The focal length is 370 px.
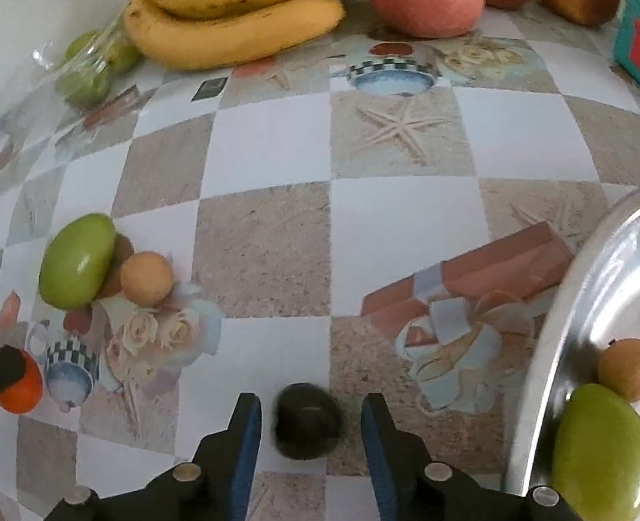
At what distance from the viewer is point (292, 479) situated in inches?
4.63

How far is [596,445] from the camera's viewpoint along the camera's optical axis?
0.249ft

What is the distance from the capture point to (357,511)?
10.8 cm

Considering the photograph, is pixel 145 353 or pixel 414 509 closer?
pixel 414 509

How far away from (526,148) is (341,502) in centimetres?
17.3

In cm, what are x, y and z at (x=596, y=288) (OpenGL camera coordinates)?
(9.6, -0.6, -10.0)

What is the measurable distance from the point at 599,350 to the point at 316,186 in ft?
0.452

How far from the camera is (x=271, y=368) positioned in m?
0.136

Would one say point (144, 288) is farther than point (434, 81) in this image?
No

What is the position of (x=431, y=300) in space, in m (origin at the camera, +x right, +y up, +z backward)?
(0.042, -0.014, -0.133)

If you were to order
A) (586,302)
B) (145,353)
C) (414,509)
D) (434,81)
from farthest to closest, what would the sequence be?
(434,81)
(145,353)
(586,302)
(414,509)

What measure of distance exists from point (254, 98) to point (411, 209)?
0.115 metres

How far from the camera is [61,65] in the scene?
0.951ft

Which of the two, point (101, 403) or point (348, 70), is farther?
point (348, 70)

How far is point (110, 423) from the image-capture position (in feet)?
0.463

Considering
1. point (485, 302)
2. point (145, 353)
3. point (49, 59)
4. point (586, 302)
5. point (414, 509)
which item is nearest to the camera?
point (414, 509)

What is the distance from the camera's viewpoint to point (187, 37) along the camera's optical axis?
0.661ft

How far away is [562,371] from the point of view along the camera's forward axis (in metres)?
0.100

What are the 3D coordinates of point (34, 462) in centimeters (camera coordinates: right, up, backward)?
(-16.9, -11.1, -14.1)

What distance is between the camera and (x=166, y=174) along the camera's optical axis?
18.9 centimetres

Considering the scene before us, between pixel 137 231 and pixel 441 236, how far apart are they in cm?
15.1

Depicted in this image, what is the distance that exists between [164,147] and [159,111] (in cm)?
4.0

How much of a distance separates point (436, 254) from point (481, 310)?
28mm
